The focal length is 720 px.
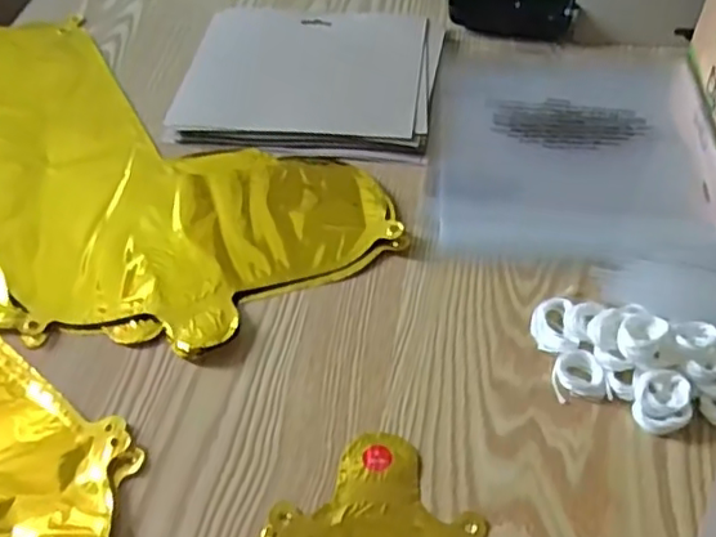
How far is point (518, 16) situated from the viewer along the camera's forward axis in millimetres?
677

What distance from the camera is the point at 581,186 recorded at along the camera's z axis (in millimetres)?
527

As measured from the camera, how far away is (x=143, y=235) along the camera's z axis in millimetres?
502

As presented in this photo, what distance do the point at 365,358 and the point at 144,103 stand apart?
0.315m

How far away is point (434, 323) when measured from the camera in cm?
44.5

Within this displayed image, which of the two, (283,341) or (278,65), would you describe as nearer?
(283,341)

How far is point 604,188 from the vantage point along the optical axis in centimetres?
52.3

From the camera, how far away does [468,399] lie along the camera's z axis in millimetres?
407

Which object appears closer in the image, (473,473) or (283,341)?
(473,473)

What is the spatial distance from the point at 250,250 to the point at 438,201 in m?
0.138

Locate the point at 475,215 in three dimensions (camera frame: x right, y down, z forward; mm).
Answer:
(83, -37, 509)

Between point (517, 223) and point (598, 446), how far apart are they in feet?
0.568

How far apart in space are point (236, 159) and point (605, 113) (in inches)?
11.58

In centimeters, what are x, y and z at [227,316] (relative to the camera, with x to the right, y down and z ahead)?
(-8.0, 2.9, 44.5)

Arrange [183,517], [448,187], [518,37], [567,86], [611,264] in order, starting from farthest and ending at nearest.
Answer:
[518,37] > [567,86] > [448,187] > [611,264] > [183,517]

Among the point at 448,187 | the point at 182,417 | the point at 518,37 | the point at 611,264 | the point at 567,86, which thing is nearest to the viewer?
the point at 182,417

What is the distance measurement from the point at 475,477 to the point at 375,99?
1.096ft

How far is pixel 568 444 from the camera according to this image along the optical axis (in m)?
0.385

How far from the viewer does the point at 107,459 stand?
383mm

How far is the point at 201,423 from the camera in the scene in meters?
0.403

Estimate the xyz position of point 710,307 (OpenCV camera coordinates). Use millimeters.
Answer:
(211, 23, 434)

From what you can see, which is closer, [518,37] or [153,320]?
[153,320]

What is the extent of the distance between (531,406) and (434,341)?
0.069 meters
